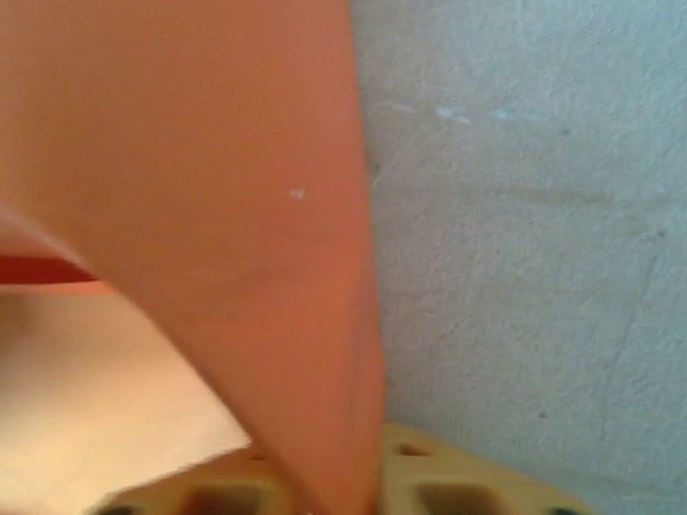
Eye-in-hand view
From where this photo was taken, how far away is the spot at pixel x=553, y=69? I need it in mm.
about 81 mm
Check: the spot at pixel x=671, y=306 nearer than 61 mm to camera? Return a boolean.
false
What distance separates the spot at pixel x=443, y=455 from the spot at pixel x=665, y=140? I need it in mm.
about 57 mm
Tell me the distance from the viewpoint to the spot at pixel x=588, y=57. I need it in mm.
about 79 mm
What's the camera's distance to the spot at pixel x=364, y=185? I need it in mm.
about 89 mm
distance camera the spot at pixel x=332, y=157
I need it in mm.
about 78 mm
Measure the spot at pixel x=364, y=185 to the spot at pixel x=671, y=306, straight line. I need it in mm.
about 52 mm
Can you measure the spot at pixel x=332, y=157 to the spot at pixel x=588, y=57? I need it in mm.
about 42 mm
